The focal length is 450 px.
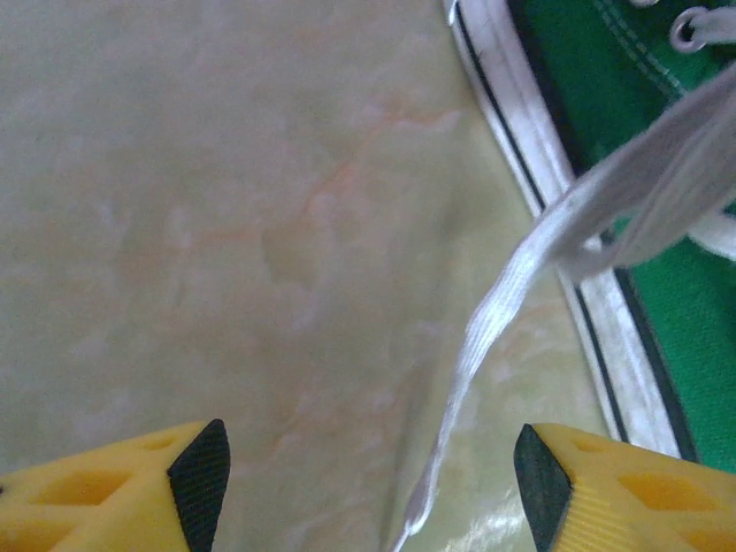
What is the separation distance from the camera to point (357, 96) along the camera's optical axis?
0.14 m

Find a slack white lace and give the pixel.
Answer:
(506, 289)

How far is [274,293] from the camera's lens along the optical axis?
0.12 meters

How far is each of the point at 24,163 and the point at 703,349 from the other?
17.8 centimetres

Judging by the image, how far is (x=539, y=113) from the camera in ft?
0.39

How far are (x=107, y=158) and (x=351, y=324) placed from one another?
83mm

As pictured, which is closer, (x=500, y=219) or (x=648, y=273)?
(x=648, y=273)

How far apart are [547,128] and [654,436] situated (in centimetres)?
8.3

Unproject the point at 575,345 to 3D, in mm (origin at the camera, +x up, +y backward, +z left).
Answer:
(-21, -134, -62)

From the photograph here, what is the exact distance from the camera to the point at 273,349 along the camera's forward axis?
123 mm

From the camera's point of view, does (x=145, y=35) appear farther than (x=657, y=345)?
Yes

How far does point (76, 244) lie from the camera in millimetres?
121

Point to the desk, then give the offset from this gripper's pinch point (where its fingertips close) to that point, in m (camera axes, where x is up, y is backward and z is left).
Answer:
(231, 230), offset (0.042, -0.031, 0.039)

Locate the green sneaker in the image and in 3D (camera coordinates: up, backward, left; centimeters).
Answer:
[679, 299], at (-0.6, -10.4, -7.2)

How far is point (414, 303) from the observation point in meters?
0.13

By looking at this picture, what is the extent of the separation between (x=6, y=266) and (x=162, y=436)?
75 mm

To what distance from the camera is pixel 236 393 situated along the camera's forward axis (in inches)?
4.72

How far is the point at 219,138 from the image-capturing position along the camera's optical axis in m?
0.13

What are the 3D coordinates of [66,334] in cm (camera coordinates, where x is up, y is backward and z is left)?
(-1.5, -11.7, 7.9)
